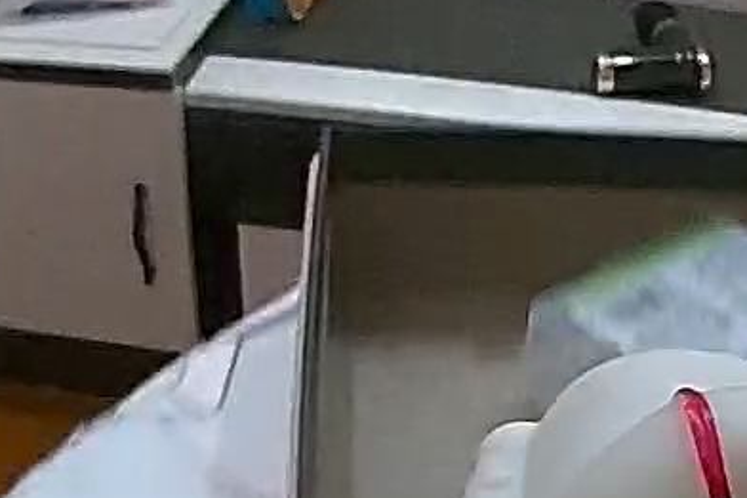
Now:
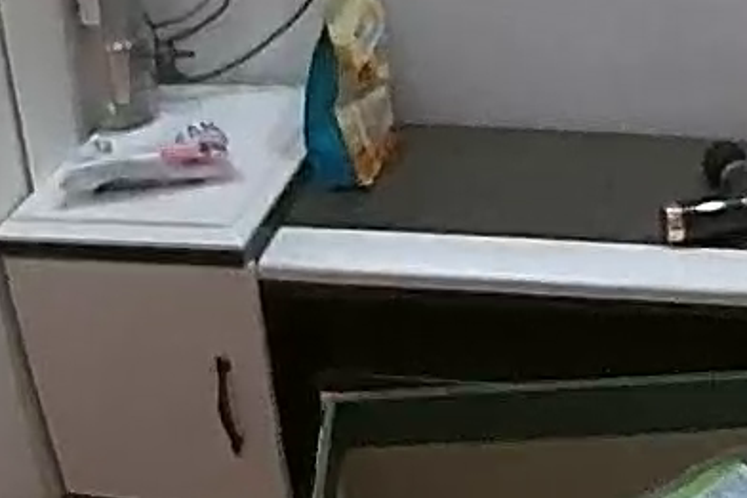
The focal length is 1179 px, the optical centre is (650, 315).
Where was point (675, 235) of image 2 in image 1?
[604, 85]
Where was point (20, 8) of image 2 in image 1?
out of view
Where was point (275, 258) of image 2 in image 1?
[202, 84]
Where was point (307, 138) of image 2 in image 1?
out of view
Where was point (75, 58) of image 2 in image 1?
out of view
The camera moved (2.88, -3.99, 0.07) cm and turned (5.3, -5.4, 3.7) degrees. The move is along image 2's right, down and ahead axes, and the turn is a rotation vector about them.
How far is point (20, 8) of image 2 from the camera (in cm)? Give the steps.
Match in image 1: out of view, so can't triangulate
Depth by eye ≈ 110.1 cm
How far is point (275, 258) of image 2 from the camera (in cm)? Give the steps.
Match in image 1: (202, 84)
Lens distortion: too large to triangulate
Depth by eye ≈ 111.6 cm
